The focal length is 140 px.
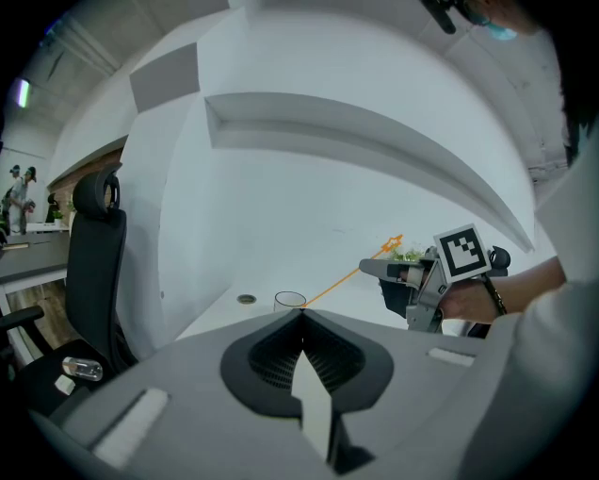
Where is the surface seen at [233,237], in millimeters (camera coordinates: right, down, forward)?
(-262, -11, 531)

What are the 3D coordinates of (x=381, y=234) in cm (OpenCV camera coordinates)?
(35.0, -2.4, 55.3)

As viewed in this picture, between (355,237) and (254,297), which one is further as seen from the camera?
(355,237)

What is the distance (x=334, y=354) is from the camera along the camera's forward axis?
0.068 m

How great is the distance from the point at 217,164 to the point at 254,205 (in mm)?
253

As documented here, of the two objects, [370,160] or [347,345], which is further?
[370,160]

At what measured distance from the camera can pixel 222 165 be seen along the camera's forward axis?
0.510m

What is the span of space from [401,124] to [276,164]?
0.516 m

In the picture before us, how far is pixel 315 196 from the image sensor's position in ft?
1.751

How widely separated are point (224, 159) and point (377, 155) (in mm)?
661

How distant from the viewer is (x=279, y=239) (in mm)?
538

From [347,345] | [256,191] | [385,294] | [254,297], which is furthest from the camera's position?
[256,191]

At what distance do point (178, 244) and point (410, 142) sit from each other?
1015mm

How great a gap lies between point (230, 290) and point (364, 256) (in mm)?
547

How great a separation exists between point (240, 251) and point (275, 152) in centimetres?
42.1

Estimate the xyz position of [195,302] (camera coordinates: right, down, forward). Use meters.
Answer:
(-0.463, 0.278, 0.522)

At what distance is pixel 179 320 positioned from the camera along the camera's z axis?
414mm

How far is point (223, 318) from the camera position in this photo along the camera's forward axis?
33.1cm

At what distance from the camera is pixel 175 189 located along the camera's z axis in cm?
36.6

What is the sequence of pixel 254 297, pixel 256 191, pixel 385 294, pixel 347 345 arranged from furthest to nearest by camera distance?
pixel 256 191, pixel 254 297, pixel 385 294, pixel 347 345

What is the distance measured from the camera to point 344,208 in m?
0.541

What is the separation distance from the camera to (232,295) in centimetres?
46.3

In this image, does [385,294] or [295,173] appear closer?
[385,294]
